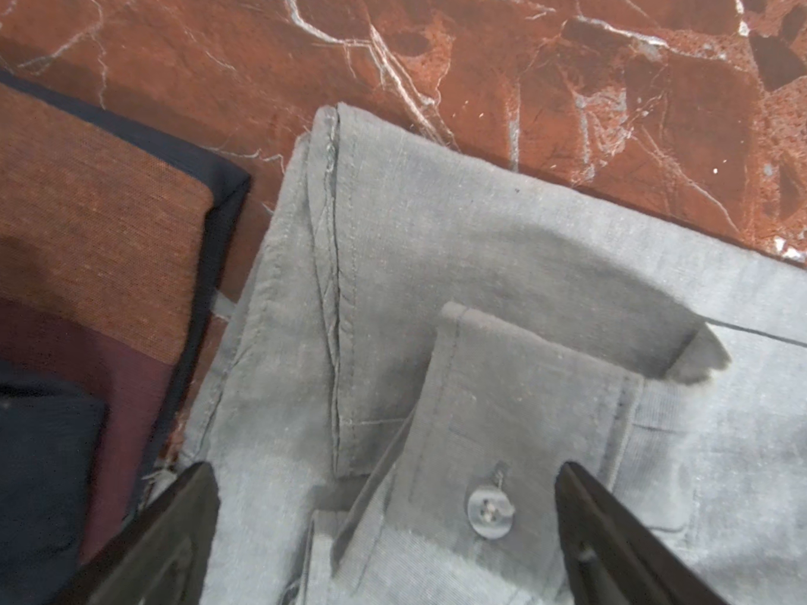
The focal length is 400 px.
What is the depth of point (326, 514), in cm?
12.3
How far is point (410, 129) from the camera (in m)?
0.147
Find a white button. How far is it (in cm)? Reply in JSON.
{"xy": [490, 509], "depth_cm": 9.8}
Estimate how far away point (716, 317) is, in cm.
15.8
